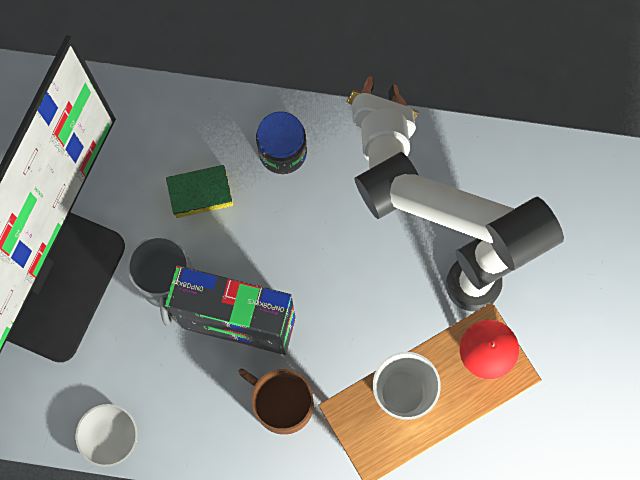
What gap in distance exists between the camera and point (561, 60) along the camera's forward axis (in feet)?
9.250

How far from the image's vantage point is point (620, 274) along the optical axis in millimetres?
1850

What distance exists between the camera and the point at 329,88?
2.809 metres

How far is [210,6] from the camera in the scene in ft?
9.380

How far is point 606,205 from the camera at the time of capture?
1.875 meters

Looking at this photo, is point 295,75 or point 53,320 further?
point 295,75

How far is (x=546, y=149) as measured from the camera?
6.223 feet

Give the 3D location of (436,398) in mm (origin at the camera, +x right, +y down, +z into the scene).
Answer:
(144, 196, 1486)

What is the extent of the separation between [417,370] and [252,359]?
0.358 meters

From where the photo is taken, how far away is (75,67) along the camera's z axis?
1574 mm

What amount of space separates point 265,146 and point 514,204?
1.319ft

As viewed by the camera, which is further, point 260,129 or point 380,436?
point 260,129

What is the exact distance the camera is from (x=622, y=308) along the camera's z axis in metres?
1.837

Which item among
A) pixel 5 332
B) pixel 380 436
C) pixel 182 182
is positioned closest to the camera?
pixel 380 436

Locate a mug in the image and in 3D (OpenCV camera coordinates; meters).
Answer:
[156, 270], at (-0.253, 0.047, 1.854)

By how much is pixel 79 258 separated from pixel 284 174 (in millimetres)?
344

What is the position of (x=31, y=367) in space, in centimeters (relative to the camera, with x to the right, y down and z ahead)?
(-43.9, 19.4, 182.5)

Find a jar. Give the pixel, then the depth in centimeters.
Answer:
(281, 142), 180.3 centimeters

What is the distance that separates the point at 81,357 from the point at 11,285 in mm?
202
